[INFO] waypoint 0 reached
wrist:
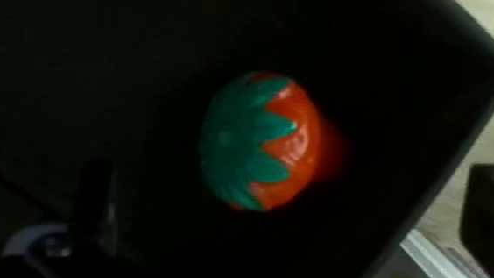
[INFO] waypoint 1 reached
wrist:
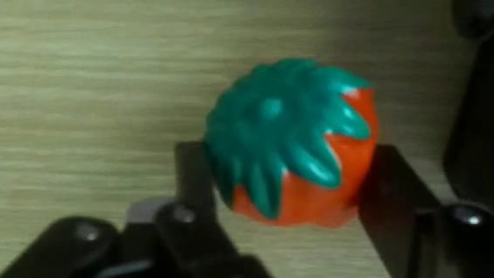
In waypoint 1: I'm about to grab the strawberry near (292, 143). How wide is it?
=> approx. 4.2 cm
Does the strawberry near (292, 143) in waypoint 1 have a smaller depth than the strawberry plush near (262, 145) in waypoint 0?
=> yes
